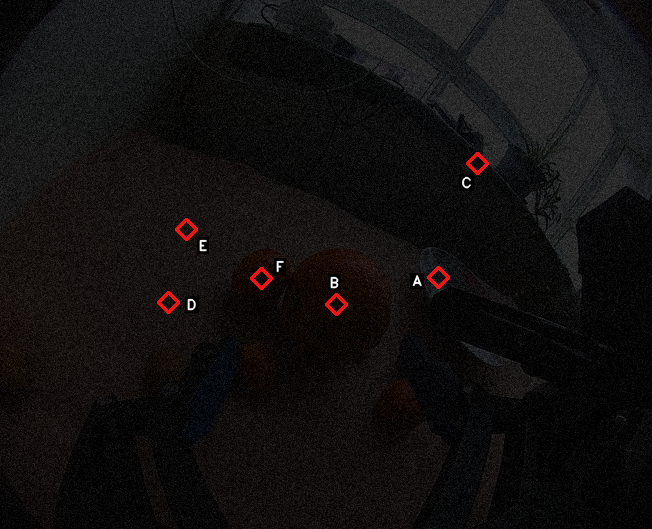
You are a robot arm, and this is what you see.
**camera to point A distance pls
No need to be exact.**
Looks like 31 centimeters.

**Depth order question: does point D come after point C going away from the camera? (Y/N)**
N

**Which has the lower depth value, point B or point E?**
The nearer one is point B.

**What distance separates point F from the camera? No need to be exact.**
Point F sits about 15 centimeters away.

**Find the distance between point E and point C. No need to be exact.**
They're about 51 centimeters apart.

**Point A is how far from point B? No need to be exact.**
roughly 23 centimeters

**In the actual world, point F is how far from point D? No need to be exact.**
About 6 centimeters apart.

